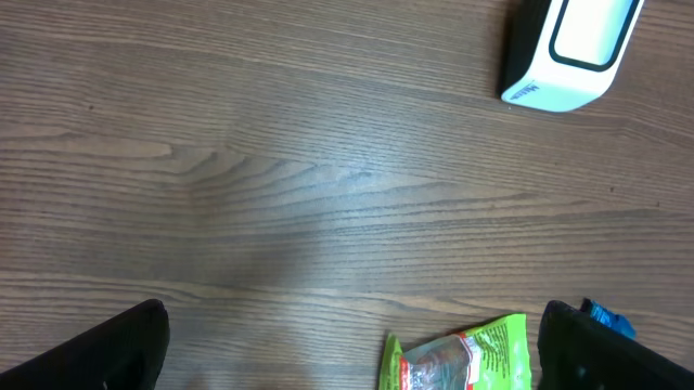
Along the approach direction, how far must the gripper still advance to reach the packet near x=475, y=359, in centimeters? Approximately 17.1 centimeters.
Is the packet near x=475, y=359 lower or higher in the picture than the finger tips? In the picture, the packet near x=475, y=359 appears lower than the finger tips.
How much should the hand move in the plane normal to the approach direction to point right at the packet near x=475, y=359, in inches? Move the gripper 5.0 inches right and 8.9 inches down.
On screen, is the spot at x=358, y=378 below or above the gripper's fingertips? In the frame, the spot at x=358, y=378 is below the gripper's fingertips.
